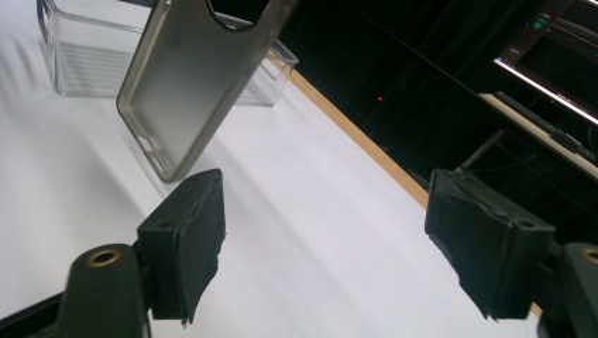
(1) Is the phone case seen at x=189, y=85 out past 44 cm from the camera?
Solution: no
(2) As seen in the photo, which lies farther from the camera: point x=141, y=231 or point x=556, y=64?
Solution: point x=556, y=64
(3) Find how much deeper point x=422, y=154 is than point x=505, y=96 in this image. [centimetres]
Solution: 71.5 cm
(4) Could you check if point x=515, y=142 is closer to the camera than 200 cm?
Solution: yes
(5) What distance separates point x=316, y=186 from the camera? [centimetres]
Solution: 34.3 cm
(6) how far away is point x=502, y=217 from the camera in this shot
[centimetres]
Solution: 7.1 cm
